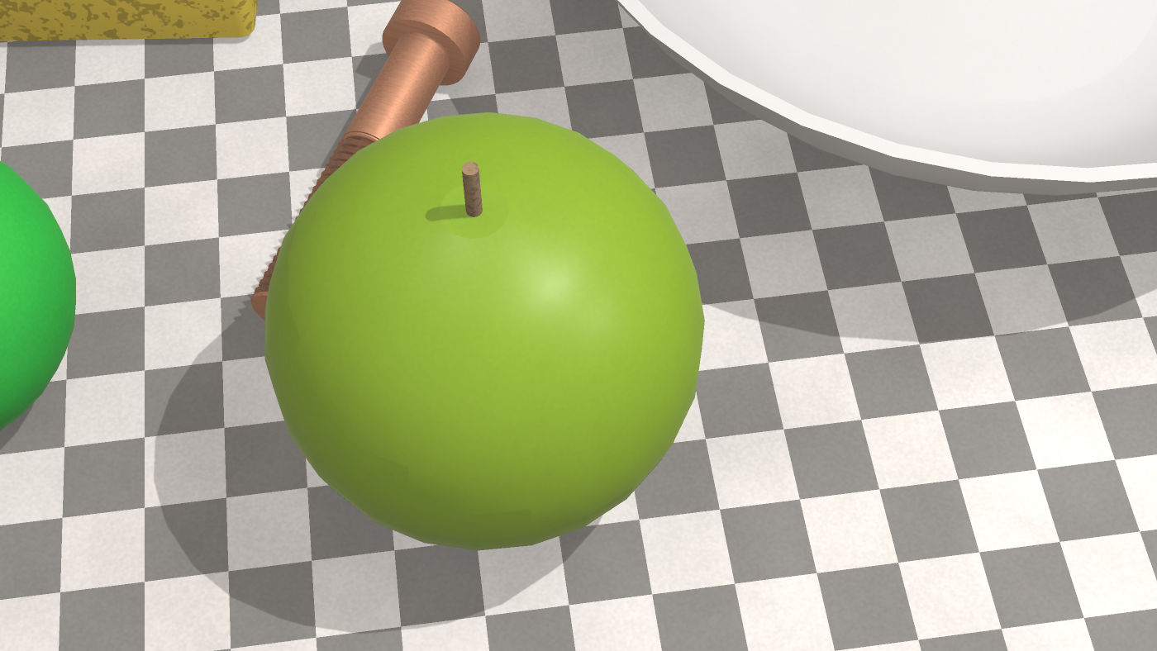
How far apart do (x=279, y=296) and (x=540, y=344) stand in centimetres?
4.5

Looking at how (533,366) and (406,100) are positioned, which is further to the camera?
(406,100)

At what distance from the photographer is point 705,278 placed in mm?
334

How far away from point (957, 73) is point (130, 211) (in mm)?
169

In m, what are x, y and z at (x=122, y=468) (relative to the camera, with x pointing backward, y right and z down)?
(-0.312, -0.082, 0.026)

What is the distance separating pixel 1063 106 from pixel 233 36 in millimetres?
172

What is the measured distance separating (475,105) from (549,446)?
119mm

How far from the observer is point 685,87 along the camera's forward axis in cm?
36.0

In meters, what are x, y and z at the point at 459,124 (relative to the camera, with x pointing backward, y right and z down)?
(-0.276, -0.019, -0.032)

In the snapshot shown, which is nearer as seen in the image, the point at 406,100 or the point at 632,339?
the point at 632,339

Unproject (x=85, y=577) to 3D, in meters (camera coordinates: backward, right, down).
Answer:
(-0.300, -0.085, 0.044)

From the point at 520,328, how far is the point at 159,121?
135 mm

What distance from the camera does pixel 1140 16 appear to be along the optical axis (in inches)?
14.36

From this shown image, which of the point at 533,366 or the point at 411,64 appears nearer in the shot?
the point at 533,366

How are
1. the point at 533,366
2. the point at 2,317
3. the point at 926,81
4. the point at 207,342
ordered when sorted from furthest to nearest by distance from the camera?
the point at 926,81, the point at 207,342, the point at 2,317, the point at 533,366

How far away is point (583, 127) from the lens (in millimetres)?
354

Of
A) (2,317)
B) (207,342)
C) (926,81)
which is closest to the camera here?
(2,317)

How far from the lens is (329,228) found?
266mm

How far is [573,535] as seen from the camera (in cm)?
30.4

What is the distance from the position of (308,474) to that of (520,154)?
0.079m

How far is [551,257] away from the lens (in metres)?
0.257

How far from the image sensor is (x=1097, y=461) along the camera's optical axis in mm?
312

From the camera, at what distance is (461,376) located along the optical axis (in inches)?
9.97
